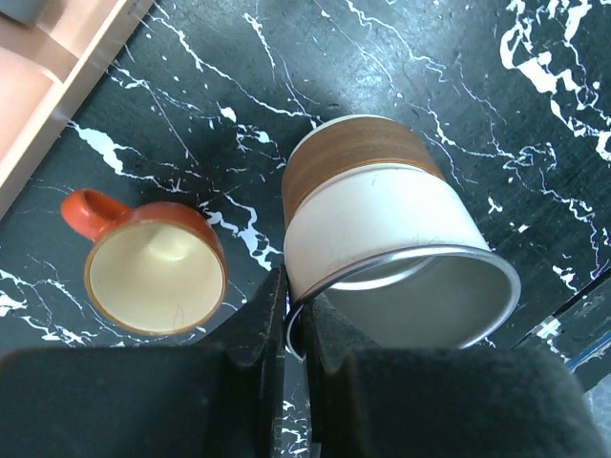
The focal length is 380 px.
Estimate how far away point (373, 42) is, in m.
0.195
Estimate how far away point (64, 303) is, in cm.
23.3
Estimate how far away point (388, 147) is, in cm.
13.4
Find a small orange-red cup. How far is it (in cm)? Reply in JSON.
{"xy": [156, 271], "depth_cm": 19.1}
